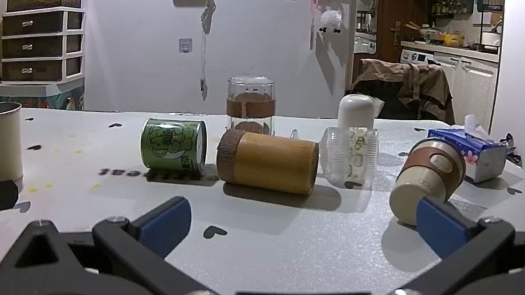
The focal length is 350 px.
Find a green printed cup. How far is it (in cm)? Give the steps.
Location: (173, 144)
Opposite edges: (172, 171), (174, 119)
Span in the image = sqrt((174 - 172)**2 + (171 - 119)**2) = 52 px
Physical span ~ 7.0 cm
Distance from the camera = focal length * physical span / span in the image = 350 * 7.0 / 52 = 47.1 cm
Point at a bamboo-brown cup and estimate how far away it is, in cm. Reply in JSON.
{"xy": [269, 161], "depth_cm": 40.8}
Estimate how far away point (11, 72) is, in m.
0.98
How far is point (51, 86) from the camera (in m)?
0.99
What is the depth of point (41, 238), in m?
0.07
